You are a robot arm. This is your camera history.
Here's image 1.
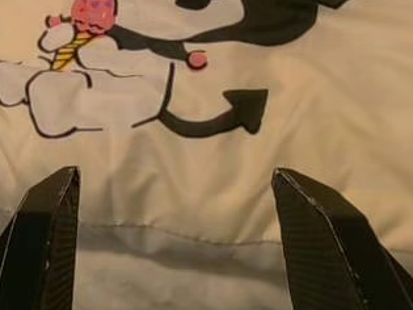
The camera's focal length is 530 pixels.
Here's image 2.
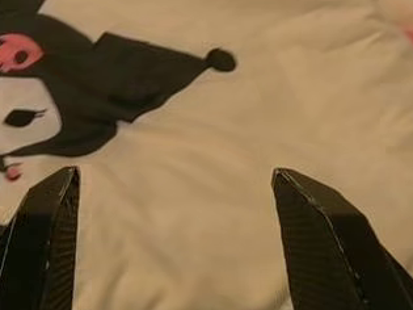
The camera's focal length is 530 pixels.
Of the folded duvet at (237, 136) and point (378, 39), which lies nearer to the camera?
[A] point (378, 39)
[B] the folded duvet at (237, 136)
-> B
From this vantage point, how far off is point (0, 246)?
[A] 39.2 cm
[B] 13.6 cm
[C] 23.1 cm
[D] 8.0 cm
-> D
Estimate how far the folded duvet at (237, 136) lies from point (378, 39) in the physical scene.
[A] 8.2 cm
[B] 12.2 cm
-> B
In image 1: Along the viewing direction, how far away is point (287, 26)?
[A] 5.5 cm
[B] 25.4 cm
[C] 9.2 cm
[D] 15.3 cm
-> B
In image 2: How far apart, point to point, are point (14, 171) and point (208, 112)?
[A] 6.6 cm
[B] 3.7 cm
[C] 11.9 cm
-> C
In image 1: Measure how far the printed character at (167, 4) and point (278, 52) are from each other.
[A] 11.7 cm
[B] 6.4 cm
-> B
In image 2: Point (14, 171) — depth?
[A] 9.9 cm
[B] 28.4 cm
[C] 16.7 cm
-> B
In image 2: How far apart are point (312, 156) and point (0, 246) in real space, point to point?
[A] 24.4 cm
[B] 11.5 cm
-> A
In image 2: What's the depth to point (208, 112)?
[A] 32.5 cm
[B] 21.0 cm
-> A
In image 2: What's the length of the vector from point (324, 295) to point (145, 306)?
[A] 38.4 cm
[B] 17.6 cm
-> B
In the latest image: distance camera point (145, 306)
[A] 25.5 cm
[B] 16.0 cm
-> A
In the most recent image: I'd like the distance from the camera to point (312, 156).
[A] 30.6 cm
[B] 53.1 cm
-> A
